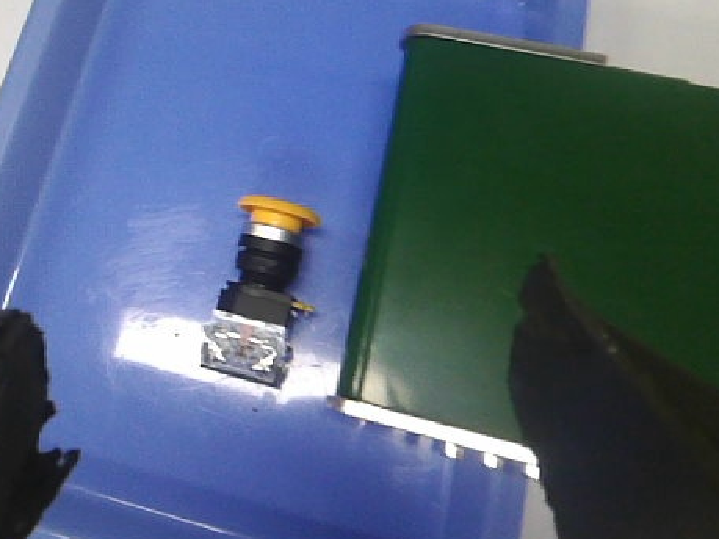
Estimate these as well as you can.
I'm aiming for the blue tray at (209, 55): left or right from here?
left

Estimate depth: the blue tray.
~16.0 in

